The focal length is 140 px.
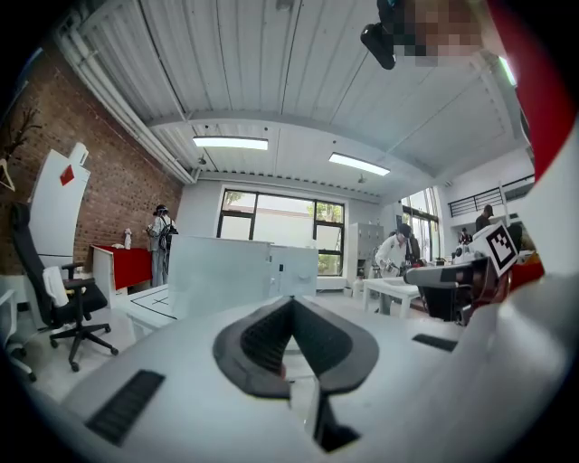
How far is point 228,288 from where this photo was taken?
0.217 m

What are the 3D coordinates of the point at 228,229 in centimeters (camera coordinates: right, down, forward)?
(-157.1, -4.7, 325.3)

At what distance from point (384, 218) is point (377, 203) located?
1.743 ft

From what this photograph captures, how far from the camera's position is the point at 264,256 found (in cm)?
20.0

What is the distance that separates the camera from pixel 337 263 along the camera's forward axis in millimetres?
3730

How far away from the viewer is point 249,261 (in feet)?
0.687

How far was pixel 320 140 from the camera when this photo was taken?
203.5cm

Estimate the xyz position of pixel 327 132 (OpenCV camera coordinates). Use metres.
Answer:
(0.500, -1.374, 1.626)

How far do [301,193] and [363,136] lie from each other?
2037 millimetres

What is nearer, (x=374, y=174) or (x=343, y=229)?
(x=374, y=174)

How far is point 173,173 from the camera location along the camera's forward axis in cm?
234.1

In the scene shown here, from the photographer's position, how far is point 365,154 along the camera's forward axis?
7.110 ft

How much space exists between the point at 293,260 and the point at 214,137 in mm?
2152

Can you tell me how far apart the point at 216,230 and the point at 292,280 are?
126.52 inches

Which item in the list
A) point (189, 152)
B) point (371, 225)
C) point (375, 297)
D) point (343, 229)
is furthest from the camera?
point (343, 229)

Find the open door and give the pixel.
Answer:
(218, 271)

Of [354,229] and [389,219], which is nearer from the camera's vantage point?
[354,229]

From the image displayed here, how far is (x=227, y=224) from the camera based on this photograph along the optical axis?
10.698 ft
